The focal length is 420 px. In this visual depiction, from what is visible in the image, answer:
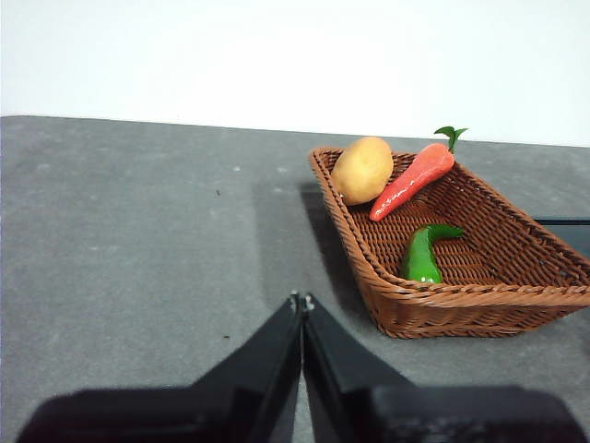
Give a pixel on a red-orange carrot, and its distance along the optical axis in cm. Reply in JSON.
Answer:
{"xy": [412, 180], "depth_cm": 48.7}

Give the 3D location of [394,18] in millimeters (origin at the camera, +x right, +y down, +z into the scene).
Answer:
(158, -350, 724)

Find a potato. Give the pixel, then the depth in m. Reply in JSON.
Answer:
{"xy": [361, 168], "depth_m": 0.453}

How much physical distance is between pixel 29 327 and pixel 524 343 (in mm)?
374

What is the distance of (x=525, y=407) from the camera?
53mm

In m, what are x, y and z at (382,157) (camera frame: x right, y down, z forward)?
(0.089, -0.072, 0.467)

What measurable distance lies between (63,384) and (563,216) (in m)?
0.610

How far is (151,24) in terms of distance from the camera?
2.133 feet

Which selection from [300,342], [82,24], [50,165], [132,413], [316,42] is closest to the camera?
[132,413]

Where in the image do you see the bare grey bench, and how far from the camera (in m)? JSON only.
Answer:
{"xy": [139, 240], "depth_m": 0.402}

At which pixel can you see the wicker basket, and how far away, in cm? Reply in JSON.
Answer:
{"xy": [516, 297], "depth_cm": 28.7}

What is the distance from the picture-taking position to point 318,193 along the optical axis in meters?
0.552

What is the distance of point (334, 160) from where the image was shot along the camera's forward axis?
522 mm

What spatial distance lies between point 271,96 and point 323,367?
711mm

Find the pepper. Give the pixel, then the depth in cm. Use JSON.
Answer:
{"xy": [423, 256], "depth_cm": 35.8}

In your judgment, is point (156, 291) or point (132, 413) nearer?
point (132, 413)

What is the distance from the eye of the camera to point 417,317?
301mm

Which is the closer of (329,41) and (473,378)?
(473,378)

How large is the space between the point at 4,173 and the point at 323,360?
54.1 centimetres

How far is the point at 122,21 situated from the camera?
0.641m

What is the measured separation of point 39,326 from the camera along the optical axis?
29.4 centimetres

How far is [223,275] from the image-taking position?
1.219ft
